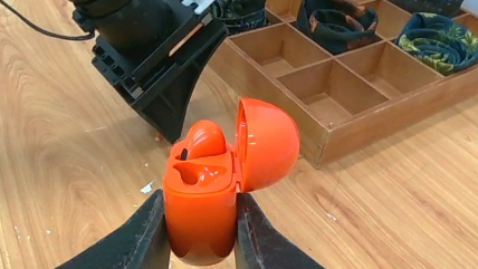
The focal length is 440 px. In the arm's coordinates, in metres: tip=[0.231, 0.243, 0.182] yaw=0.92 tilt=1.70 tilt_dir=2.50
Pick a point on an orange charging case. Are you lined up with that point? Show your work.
Orange charging case: pixel (209, 170)
Spot straight below the gripper: (203, 202)
Offset right in the image ~ 0.000 m
Offset up in the image ~ -0.009 m (measured in the arm's xy plane; from this camera angle, the point appears above the landing spot)
Image right, in the arm's axes = (cos(yaw), sin(yaw)) = (cos(0.92), sin(0.92)) = (0.606, 0.796)
Image up, in the arm's axes = (-sin(yaw), cos(yaw)) = (-0.796, 0.606)
Move = offset right * image right + offset up * image up = 0.000 * (0.606, 0.796) + (-0.009) * (-0.796, 0.606) = (0.007, -0.005) m
Goal = tip + move = (0.231, 0.243) + (0.007, -0.005) = (0.238, 0.238) m
Distance to move = sqrt(0.007**2 + (-0.005)**2) = 0.009 m
Lined up (within 0.02 m)? 0.009 < 0.02, so yes
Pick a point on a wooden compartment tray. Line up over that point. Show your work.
Wooden compartment tray: pixel (349, 101)
Spot straight below the gripper: (203, 202)
Offset right in the image ~ 0.158 m
Offset up in the image ~ 0.279 m
Image right, in the arm's axes = (cos(yaw), sin(yaw)) = (cos(0.92), sin(0.92)) = (0.606, 0.796)
Image up, in the arm's axes = (-sin(yaw), cos(yaw)) = (-0.796, 0.606)
Move = offset right * image right + offset up * image up = 0.158 * (0.606, 0.796) + 0.279 * (-0.796, 0.606) = (-0.126, 0.295) m
Goal = tip + move = (0.231, 0.243) + (-0.126, 0.295) = (0.105, 0.538) m
Distance to move = sqrt((-0.126)**2 + 0.295**2) = 0.321 m
Lined up already (within 0.02 m)? 0.321 >= 0.02, so no
